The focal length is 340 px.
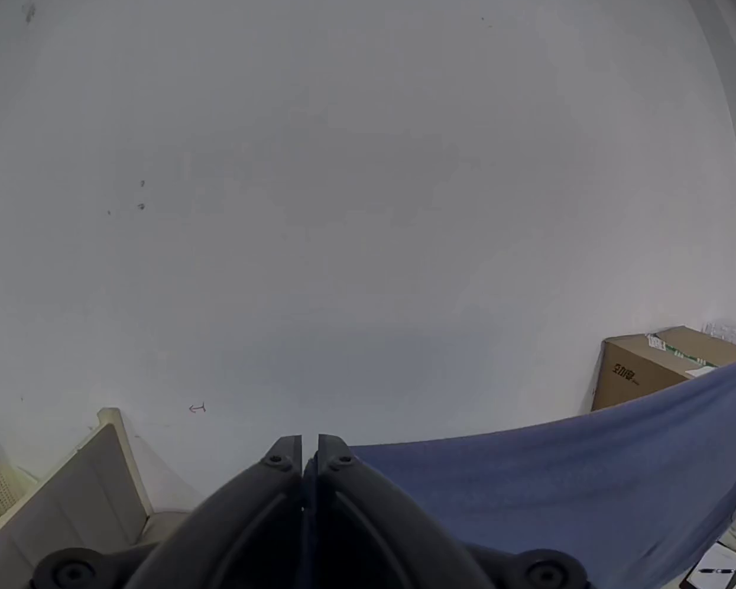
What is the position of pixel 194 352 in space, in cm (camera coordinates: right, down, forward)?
(-44.1, 15.1, 77.6)

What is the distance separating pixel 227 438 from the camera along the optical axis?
82.7 cm

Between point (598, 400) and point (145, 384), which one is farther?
point (598, 400)

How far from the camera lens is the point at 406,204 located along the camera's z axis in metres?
0.789

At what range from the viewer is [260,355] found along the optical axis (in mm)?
801

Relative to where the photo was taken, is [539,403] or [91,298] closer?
[91,298]

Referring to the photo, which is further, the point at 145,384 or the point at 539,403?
the point at 539,403

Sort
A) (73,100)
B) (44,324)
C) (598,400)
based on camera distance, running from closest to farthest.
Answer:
(73,100)
(44,324)
(598,400)

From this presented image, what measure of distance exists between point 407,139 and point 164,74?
66.3cm

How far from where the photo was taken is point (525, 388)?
92.2 centimetres

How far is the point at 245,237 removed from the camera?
751mm

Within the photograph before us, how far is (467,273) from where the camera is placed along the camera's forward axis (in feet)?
2.744

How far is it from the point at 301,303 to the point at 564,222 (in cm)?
75.8

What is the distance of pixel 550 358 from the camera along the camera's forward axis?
91.7 cm

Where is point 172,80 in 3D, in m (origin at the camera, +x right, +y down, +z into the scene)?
(-0.485, -0.569, 0.656)

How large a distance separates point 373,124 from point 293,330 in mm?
540

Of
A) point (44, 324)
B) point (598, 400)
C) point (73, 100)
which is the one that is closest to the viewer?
point (73, 100)

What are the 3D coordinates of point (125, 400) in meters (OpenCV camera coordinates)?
(-0.692, 0.316, 0.767)

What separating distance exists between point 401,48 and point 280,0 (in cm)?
35.6

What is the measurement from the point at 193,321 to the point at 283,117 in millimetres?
557

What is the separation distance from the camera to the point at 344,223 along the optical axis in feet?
2.553

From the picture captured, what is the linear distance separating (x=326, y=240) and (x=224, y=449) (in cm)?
65.2

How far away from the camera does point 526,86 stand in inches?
30.57
